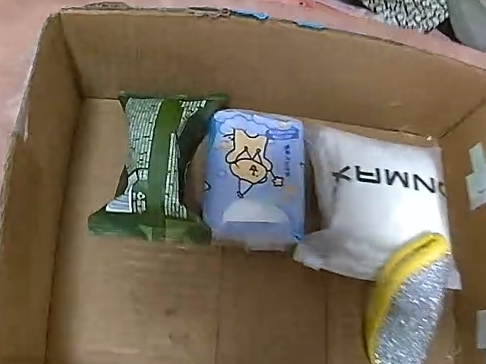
[request] After rotating this photo by 360 degrees, is the white pillow pack at <381, 193> to the right or left of the blue tissue pack at <256, 186>?
[reply] right
[request] Explaining to a person looking back at the camera: is the green pack at <161, 167> on their left or right relative to the blue tissue pack at <256, 186>?
[reply] right
[request] If the gripper ignored the item closer to the image's top edge, which of the silver-and-yellow sponge at <408, 318> or the blue tissue pack at <256, 186> would it pick?
[reply] the silver-and-yellow sponge
[request] If this image were projected onto a see-through screen, is the silver-and-yellow sponge at <408, 318> on the left or right for viewers on the projector's side?
[reply] right
[request] To swap the places of the silver-and-yellow sponge at <408, 318> and the green pack at <161, 167>, which way in the image must the green pack at <161, 167> move, left or right?
[reply] right
